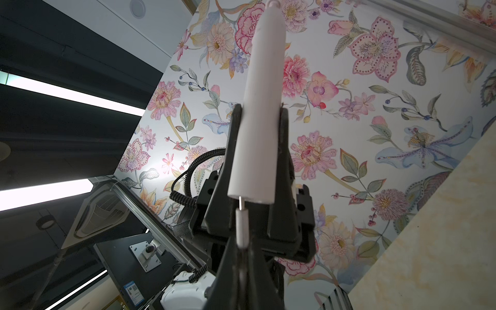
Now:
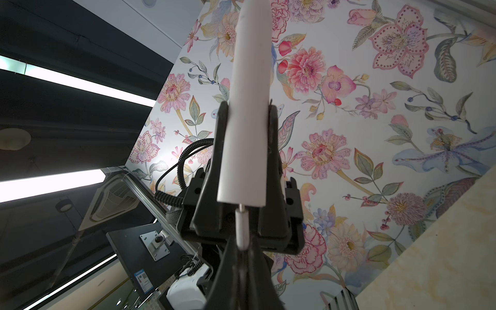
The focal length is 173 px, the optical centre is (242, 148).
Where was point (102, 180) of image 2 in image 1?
[90, 190]
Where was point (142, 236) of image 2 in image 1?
[132, 247]
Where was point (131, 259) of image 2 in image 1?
[120, 271]
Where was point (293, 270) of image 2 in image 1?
[287, 272]
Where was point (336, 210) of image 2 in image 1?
[326, 209]
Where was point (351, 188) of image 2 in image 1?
[339, 186]
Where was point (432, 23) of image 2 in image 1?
[402, 32]
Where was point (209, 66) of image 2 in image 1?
[199, 73]
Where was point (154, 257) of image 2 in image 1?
[145, 268]
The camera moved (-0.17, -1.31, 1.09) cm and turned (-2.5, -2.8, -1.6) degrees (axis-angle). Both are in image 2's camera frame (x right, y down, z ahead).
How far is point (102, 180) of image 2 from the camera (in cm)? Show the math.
Same point in image 1: (90, 190)
Lens distortion: small
With the camera's turn undone = (90, 190) rotated by (2.5, 2.8, 1.6) degrees = (105, 177)
Shift in x = 105 - 102 = 3 px, too small to triangulate
Depth ≈ 68.9 cm
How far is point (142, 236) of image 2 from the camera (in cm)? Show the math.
Same point in image 1: (132, 247)
Lens distortion: small, but non-square pixels can throw off triangulation
Depth ≈ 68.6 cm
